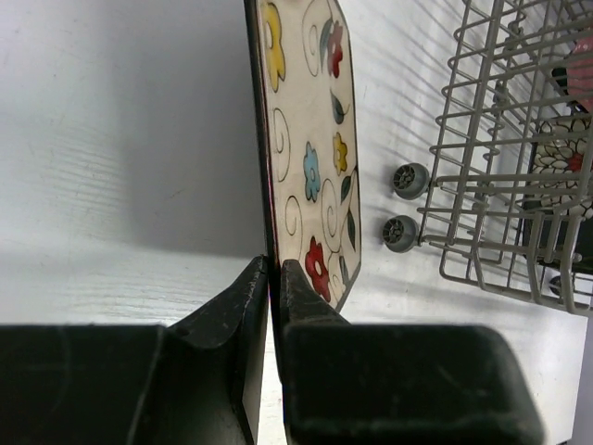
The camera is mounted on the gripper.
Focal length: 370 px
<question>Which one's further back, pixel <187, 259> or the cream floral plate located at <315, 139>?</question>
<answer>pixel <187, 259></answer>
<question>Is pixel <277, 180> at a shallower depth than pixel <71, 202>? Return a boolean.</question>
<answer>true</answer>
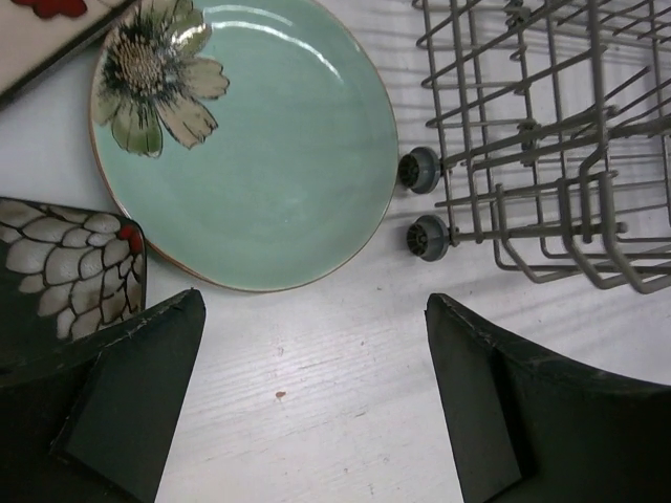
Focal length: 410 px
<question>Which one's further back, the flat mint plate located at <245, 157> or pixel <531, 336>?</question>
<answer>pixel <531, 336></answer>
<question>Is pixel <444, 283> at a shallower depth than pixel <312, 378>? Return a boolean.</question>
<answer>false</answer>
